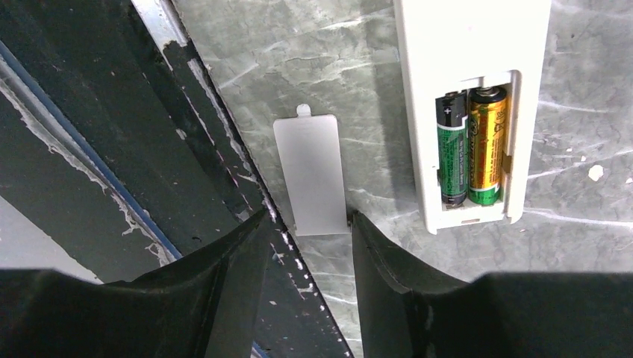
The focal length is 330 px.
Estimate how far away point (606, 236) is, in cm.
15.1
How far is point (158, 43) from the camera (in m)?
0.107
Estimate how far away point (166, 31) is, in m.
0.105
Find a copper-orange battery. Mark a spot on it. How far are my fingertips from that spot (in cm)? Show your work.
Where the fingertips would meet: pixel (309, 218), depth: about 14.9 cm
Copper-orange battery: pixel (489, 98), depth: about 9.5 cm
Ahead = object depth - fingertip depth = 9.5 - 14.9 = -5.4 cm
Right of the fingertips: about 5.5 cm
Down from the fingertips: about -4.2 cm
Distance = sqrt(ahead^2 + right^2 + down^2) = sqrt((-5.4)^2 + 5.5^2 + (-4.2)^2) = 8.8 cm
